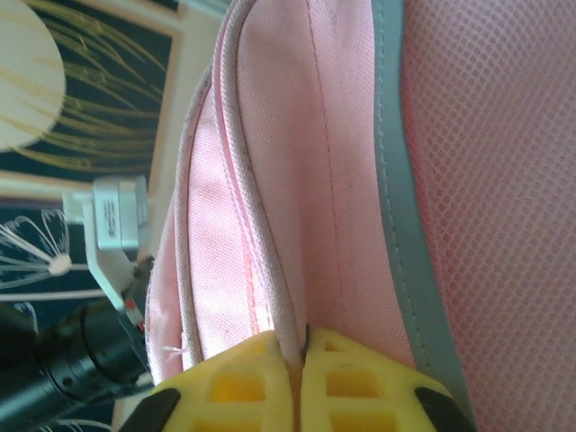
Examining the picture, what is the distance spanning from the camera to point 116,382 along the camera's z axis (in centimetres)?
21.8

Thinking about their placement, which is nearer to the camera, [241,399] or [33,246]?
[241,399]

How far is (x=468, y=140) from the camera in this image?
0.302 ft

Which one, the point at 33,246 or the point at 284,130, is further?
the point at 33,246

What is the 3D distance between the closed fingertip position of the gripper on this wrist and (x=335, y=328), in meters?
0.012

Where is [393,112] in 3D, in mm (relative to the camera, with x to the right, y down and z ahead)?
(28, -28, 92)

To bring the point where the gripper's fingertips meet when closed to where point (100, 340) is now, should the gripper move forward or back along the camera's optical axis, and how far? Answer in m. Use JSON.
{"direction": "forward", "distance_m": 0.119}

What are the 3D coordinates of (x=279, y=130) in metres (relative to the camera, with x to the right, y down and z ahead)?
(-0.002, -0.025, 0.100)

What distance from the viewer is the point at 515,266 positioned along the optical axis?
87 millimetres

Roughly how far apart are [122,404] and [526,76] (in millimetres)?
907

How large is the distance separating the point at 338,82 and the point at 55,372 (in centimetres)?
22.5

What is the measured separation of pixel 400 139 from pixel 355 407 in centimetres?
6.3

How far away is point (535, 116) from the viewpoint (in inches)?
3.59

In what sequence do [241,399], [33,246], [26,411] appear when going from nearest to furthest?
1. [241,399]
2. [26,411]
3. [33,246]

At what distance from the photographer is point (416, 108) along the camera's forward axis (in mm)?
95

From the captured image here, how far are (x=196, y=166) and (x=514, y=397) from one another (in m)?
0.108

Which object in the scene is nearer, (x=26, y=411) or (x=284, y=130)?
(x=284, y=130)

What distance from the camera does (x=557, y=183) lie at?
0.088m

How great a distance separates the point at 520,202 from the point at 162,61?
0.726 meters

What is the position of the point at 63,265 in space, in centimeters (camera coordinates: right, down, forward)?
(-41.8, 8.6, 65.7)

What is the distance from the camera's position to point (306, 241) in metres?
0.102

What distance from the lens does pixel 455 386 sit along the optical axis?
0.072 meters

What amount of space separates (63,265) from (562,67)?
758 millimetres

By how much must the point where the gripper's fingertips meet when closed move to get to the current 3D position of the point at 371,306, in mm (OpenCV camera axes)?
(19, -13, -4)

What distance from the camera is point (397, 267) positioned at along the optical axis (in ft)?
0.280

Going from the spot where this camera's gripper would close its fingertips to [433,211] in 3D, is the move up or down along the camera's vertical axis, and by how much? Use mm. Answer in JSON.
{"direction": "up", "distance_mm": 36}

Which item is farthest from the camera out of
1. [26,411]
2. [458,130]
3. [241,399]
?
[26,411]
